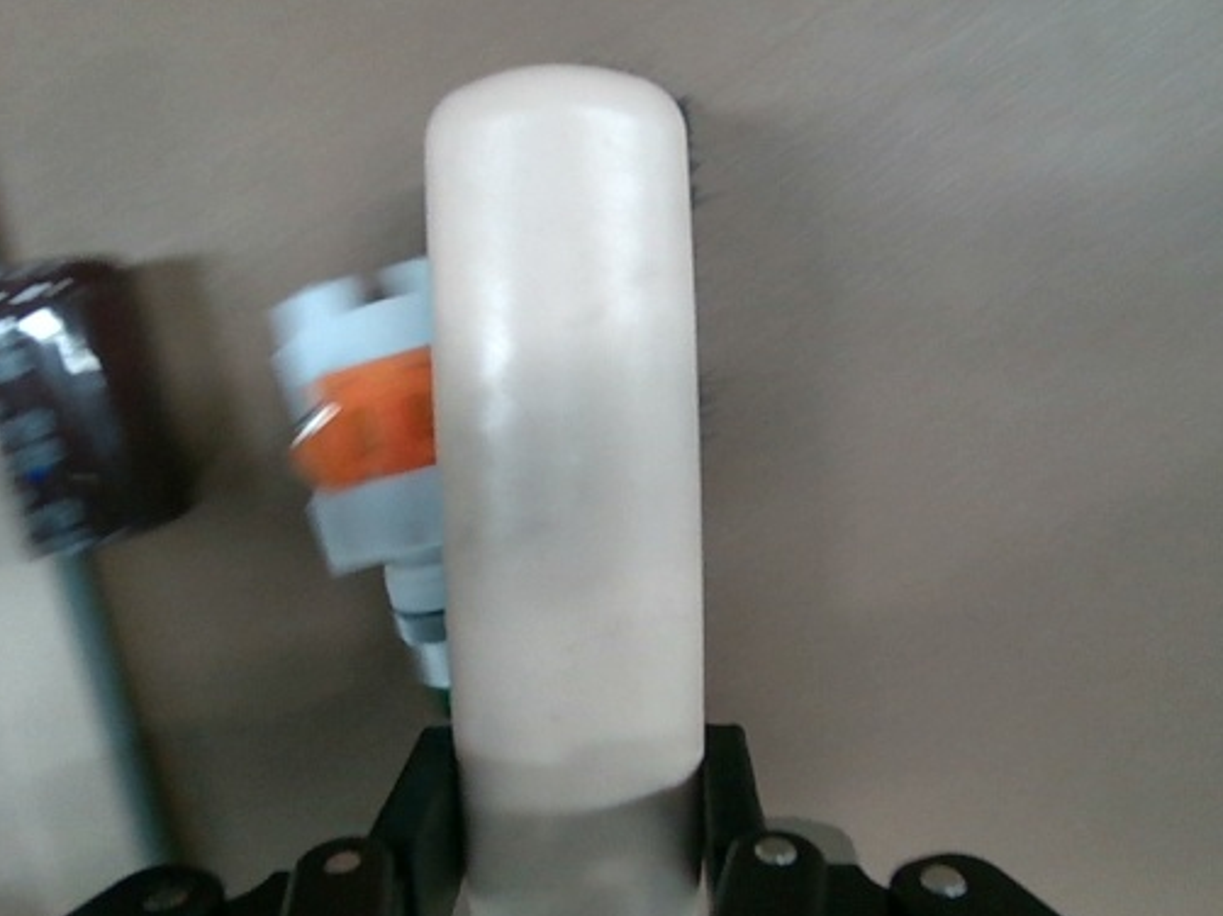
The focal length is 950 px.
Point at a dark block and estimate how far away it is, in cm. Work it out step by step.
Pixel: (57, 429)
Edge pixels: (32, 266), (116, 535)
Size in the image = √((116 - 32)² + (535 - 266)²) = 282 px
Actual size ≈ 5.0 cm
Distance = focal length · actual size / size in the image = 950 · 5.0 / 282 = 16.8 cm
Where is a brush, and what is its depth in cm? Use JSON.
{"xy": [568, 454], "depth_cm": 13.1}
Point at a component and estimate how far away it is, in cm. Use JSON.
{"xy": [359, 439], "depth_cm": 15.6}
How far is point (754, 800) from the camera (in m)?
0.133
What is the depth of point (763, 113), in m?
0.172
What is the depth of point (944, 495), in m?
0.182
